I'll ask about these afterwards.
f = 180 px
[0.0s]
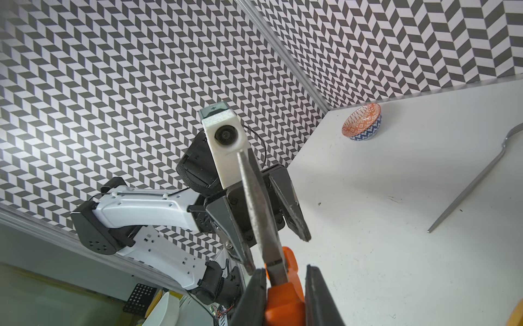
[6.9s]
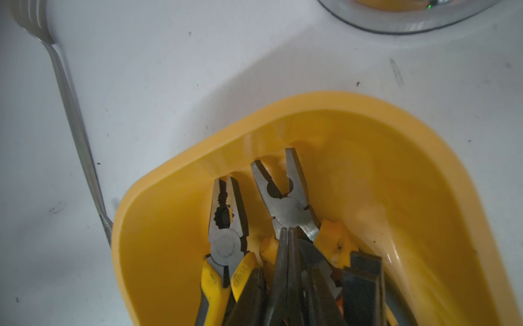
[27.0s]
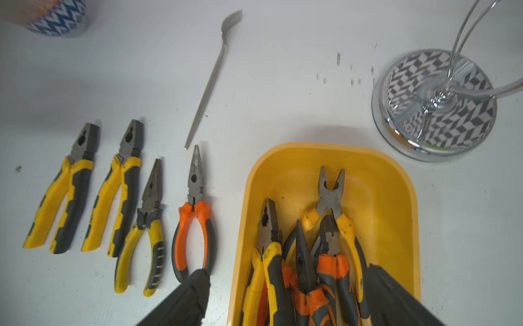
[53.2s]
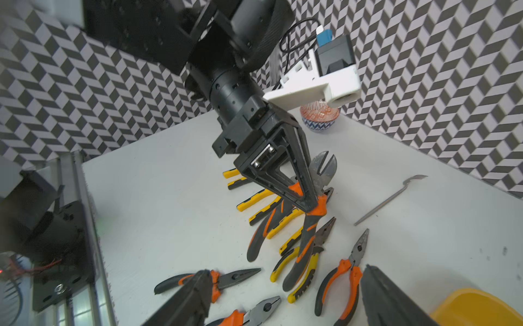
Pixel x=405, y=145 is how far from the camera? 530 mm
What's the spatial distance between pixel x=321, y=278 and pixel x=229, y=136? 262 mm
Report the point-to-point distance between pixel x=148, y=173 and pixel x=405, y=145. 700 mm
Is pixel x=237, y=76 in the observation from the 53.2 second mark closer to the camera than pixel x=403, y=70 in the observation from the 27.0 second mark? Yes
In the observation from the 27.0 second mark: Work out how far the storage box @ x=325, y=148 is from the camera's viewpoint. 185 mm
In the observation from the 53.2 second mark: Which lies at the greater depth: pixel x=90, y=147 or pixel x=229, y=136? Pixel x=90, y=147
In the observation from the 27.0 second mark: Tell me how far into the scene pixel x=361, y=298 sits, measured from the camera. 194 mm
